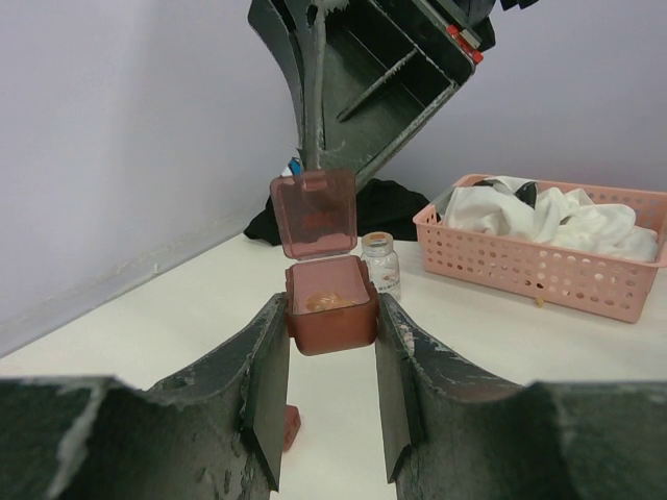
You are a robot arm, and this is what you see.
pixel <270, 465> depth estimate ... 92 millimeters
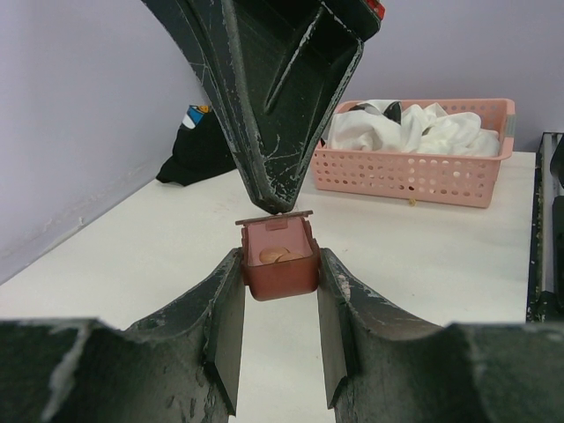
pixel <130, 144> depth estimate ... 754 millimeters
